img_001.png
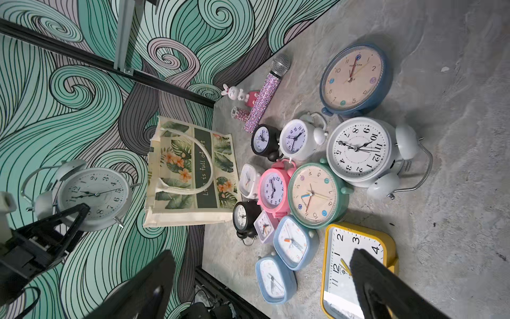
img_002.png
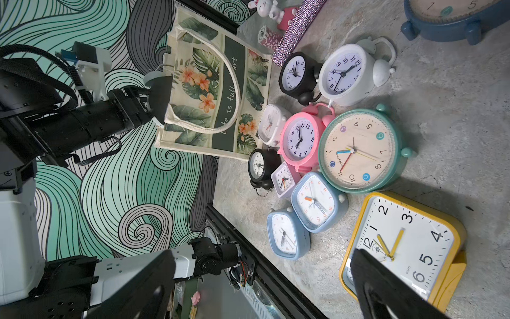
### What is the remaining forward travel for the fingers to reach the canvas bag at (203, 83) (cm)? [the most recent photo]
Around 36.7 cm.

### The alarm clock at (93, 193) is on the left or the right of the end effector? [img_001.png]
Left.

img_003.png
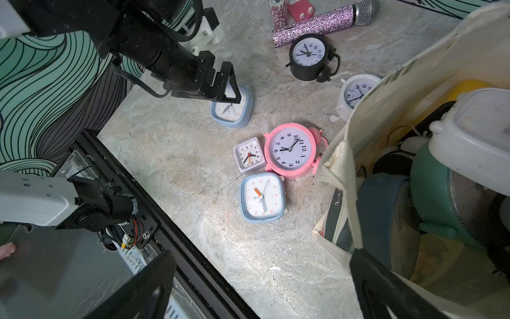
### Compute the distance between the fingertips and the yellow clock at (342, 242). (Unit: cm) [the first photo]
Around 28.4 cm.

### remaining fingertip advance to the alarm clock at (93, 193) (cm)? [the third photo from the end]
Around 20.9 cm.

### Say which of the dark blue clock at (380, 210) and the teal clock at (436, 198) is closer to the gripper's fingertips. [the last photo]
The dark blue clock.

